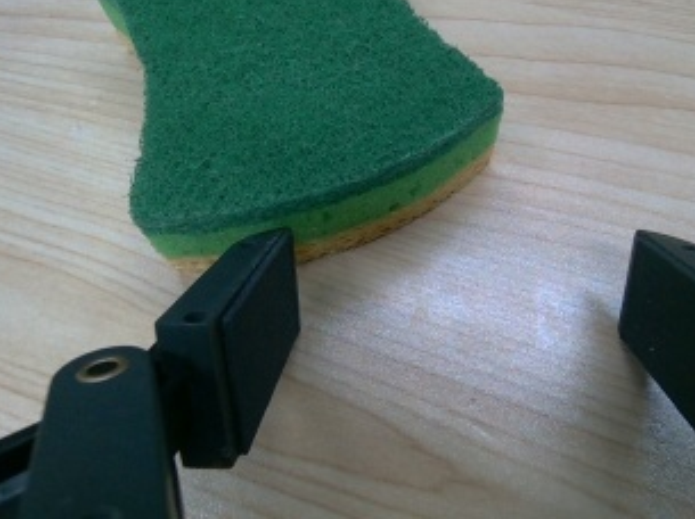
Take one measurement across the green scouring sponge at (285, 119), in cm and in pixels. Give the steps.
Real size ≈ 7.2 cm
Edges: (146, 119), (497, 119)
Apparent size = 497 - 146 = 351 px
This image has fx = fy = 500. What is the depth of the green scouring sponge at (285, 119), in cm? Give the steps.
Distance from the camera = focal length × real size / apparent size = 500 × 7.2 / 351 = 10.3 cm
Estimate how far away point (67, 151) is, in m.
0.128
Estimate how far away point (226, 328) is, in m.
0.063
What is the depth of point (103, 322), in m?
0.106
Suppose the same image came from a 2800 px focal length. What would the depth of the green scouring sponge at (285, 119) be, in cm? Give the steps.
Distance from the camera = focal length × real size / apparent size = 2800 × 7.2 / 351 = 57.4 cm
